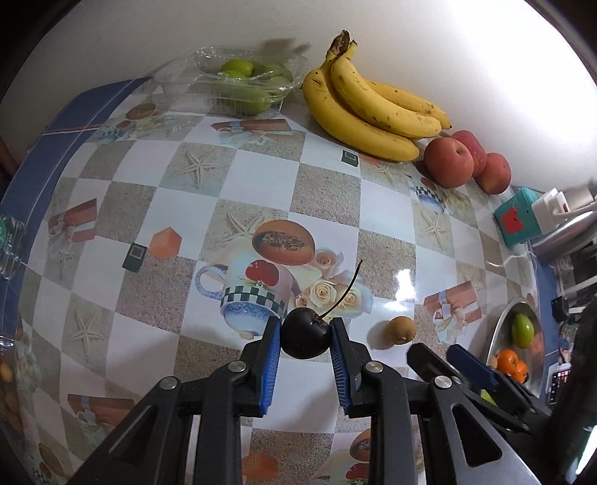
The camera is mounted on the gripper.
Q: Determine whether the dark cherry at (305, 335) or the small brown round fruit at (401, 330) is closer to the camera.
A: dark cherry
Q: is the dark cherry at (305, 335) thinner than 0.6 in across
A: no
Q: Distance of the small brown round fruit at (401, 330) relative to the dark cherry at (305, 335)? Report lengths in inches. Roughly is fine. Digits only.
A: 4
